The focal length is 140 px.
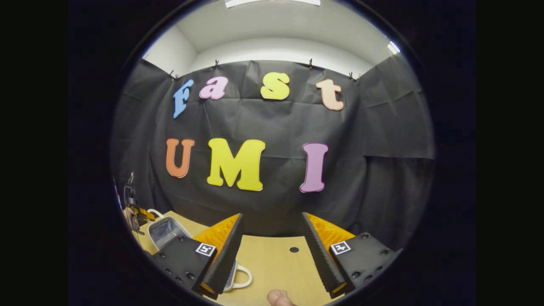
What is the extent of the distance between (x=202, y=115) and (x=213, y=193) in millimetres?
588

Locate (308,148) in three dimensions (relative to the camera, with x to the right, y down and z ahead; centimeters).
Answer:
(21.8, -10.9, 76.6)

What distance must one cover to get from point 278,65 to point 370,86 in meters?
0.746

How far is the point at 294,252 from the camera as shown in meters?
0.641

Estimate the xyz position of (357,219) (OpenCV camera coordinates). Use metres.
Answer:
(0.656, 0.454, 0.828)

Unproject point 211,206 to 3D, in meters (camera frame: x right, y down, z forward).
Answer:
(-0.378, 0.295, 0.806)

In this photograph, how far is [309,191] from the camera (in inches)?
30.19

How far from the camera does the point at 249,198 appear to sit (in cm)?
77.4

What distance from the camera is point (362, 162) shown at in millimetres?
808

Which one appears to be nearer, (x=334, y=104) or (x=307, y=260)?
(x=307, y=260)

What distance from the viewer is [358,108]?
82.8 cm

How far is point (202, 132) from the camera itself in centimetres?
81.0

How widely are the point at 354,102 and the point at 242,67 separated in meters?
0.866

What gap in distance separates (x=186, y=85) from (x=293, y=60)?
35.35 inches

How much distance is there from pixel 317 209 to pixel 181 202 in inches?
37.31

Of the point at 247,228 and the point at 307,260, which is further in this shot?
the point at 247,228

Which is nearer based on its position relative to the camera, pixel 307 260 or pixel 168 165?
pixel 307 260

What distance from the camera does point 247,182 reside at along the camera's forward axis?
0.769 meters

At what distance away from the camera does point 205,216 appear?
2.675 feet

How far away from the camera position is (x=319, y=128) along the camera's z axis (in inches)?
30.53

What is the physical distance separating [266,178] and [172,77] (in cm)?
140.6
